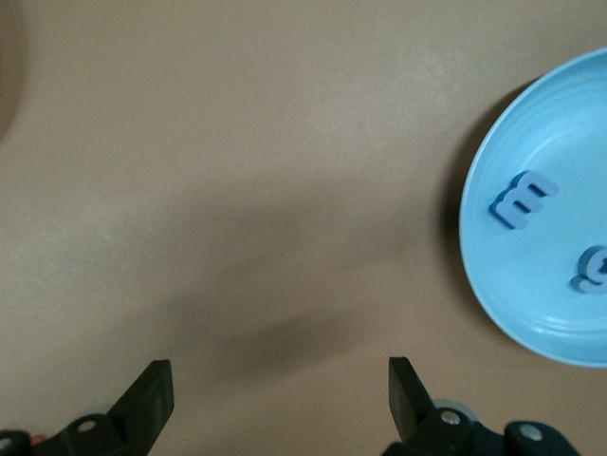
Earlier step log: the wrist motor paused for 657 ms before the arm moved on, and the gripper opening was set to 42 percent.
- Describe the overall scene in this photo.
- A light blue plate holding small blue character-shaped pieces sits at the right edge of a smooth tan surface. Two black gripper fingers reach in from the bottom, and soft shadows fall across the otherwise mostly empty surface.
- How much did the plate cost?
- Can't tell from the photo.
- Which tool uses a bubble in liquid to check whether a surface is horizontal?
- A spirit level
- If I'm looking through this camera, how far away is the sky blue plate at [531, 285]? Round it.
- 25 cm
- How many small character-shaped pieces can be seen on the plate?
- Two small pieces can be seen on the plate.
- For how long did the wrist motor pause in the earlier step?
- 657 ms
